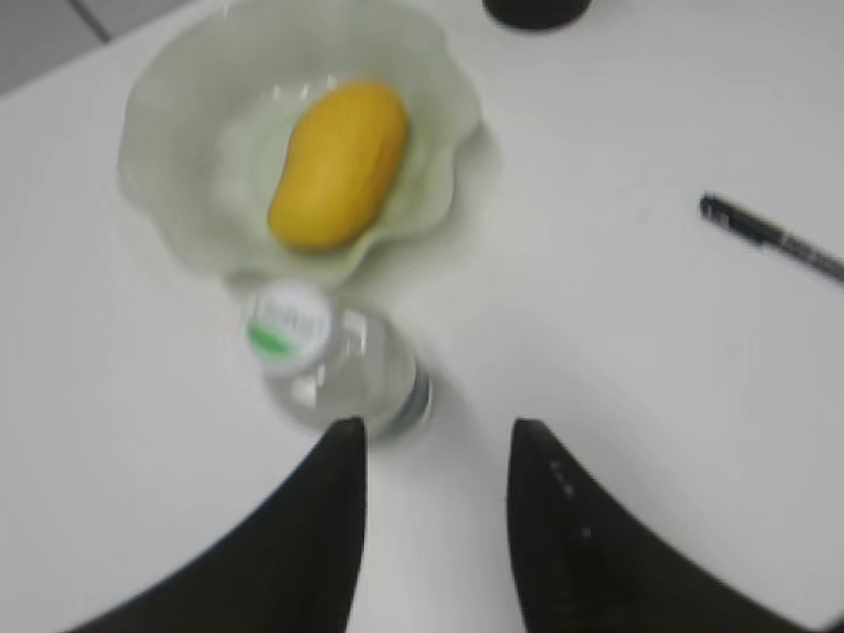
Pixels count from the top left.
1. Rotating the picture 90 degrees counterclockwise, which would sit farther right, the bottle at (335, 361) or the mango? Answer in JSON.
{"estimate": "the bottle"}
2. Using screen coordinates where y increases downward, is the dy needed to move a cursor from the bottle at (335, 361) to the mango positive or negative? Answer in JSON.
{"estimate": "negative"}
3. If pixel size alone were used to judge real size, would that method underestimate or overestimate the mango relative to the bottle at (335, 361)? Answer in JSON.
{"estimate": "underestimate"}
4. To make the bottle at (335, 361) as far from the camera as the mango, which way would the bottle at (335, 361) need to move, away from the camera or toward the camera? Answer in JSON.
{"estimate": "away from the camera"}
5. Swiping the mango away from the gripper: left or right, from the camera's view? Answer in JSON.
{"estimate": "left"}
